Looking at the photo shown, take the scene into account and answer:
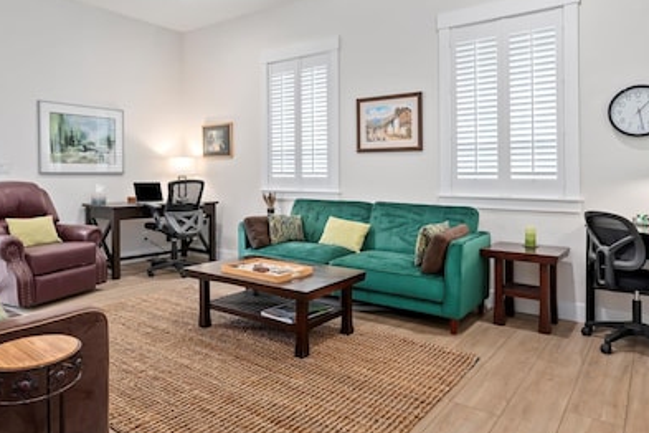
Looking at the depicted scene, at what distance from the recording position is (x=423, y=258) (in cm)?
368

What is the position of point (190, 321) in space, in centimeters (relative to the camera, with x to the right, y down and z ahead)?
(-103, 79, 372)

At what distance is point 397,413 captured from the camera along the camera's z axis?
2.44m

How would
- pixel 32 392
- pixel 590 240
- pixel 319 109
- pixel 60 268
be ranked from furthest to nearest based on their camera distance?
pixel 319 109
pixel 60 268
pixel 590 240
pixel 32 392

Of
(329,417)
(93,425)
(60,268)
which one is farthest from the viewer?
(60,268)

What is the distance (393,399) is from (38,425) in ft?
5.38

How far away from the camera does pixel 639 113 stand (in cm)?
357

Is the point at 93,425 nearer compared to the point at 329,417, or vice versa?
the point at 93,425

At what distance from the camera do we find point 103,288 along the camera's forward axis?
4.74 m

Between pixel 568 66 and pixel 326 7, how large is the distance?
8.26ft

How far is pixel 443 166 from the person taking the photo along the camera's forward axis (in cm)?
445

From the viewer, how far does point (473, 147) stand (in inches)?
169

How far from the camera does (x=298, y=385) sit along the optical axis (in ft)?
8.85

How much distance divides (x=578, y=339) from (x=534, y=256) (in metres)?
0.62

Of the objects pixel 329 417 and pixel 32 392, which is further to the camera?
pixel 329 417

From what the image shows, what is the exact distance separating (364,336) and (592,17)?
115 inches

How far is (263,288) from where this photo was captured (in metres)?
3.23

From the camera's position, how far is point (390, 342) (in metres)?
3.38

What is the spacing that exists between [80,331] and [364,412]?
1.40 metres

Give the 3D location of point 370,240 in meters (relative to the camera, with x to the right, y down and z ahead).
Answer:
(0.42, 0.21, 4.62)

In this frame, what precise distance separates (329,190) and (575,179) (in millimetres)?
2336

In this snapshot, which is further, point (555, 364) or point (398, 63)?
point (398, 63)

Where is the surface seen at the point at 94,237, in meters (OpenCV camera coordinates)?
(-2.26, 0.19, 4.64)
